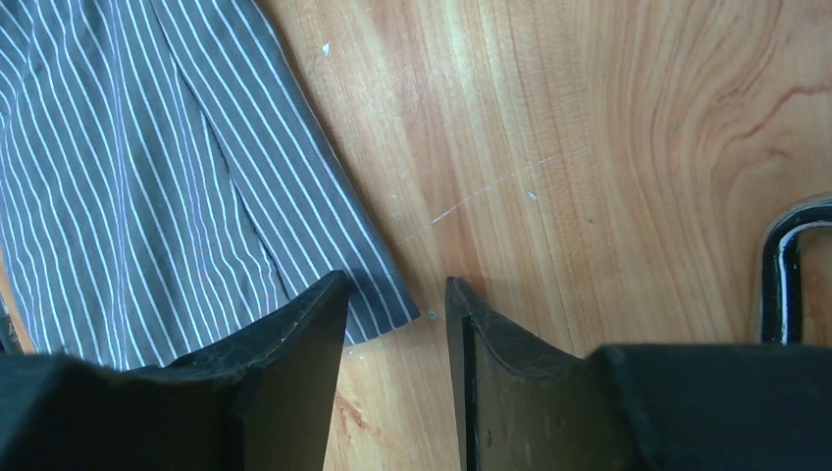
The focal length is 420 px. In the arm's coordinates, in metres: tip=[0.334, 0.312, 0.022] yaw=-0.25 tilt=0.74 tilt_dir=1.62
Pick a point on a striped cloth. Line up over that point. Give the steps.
Striped cloth: pixel (182, 213)
Where the gripper would land: (398, 281)
Gap right in the picture ~ -0.096 m
Gap up in the picture ~ 0.022 m
Picture right, in the arm's axes = (cos(yaw), sin(yaw)) = (cos(-0.25), sin(-0.25)) = (0.969, -0.247)
Picture up, in the arm's axes = (-sin(yaw), cos(yaw)) = (0.247, 0.969)
Move = gap right * picture right + gap up * picture up = -0.096 * (0.969, -0.247) + 0.022 * (0.247, 0.969) = (-0.088, 0.045) m
Goal = tip + move = (0.334, 0.312) + (-0.088, 0.045) = (0.246, 0.357) m
Length of the move = sqrt((-0.088)**2 + 0.045**2) = 0.099 m
Lined up before moving (within 0.02 m)? 0.099 >= 0.02, so no
